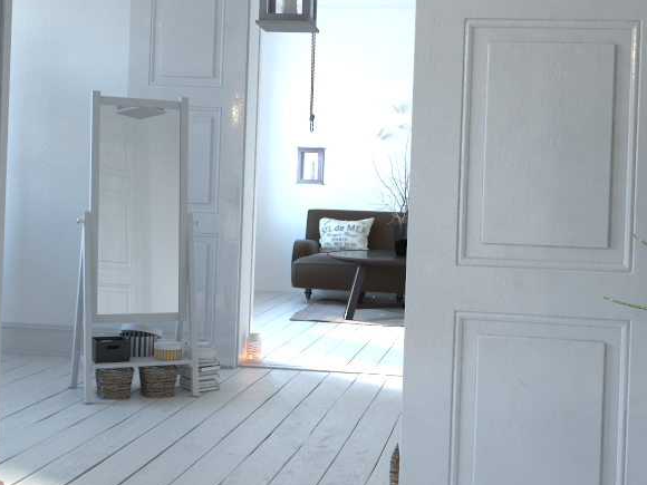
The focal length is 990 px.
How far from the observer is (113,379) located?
190 inches

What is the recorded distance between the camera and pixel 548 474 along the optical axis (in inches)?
94.8

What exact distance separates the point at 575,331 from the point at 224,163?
352cm

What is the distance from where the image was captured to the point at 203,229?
223 inches

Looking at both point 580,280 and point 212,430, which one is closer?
point 580,280

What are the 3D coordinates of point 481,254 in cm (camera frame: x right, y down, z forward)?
(39, 3, 242)

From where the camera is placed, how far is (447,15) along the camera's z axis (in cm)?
240

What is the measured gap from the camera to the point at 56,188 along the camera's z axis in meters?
5.95

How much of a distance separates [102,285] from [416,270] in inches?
110

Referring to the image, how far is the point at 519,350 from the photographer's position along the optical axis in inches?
94.7

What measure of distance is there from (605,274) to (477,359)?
37cm

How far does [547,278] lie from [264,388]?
9.87 feet

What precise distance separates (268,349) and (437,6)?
13.9 feet

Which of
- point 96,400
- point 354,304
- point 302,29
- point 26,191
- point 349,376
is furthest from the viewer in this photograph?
point 354,304

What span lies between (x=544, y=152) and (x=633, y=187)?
225mm

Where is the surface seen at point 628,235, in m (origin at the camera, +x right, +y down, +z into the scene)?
(0.73, -0.02, 2.34)

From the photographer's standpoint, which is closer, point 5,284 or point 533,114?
point 533,114

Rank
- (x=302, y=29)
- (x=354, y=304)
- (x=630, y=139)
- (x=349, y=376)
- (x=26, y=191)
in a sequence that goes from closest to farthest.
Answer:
1. (x=630, y=139)
2. (x=302, y=29)
3. (x=349, y=376)
4. (x=26, y=191)
5. (x=354, y=304)

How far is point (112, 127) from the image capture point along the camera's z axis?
494 cm

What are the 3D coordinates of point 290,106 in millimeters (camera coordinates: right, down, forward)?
(-323, -1342, 9707)

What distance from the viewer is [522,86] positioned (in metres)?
2.37

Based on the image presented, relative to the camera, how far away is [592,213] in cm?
235

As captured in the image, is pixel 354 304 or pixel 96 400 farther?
pixel 354 304
